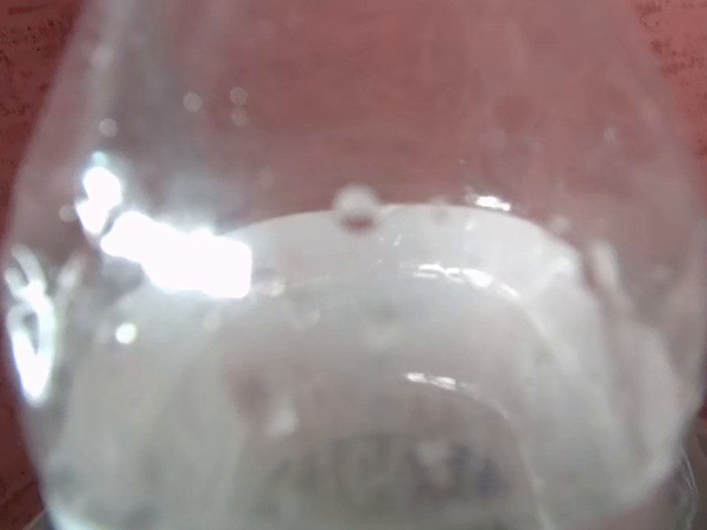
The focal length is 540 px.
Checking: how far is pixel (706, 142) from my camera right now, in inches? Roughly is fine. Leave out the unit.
19

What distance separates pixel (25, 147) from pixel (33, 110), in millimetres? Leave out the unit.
46

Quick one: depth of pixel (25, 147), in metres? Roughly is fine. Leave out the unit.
0.68

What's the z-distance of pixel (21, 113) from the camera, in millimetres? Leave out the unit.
673

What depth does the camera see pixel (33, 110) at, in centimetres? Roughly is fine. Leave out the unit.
68

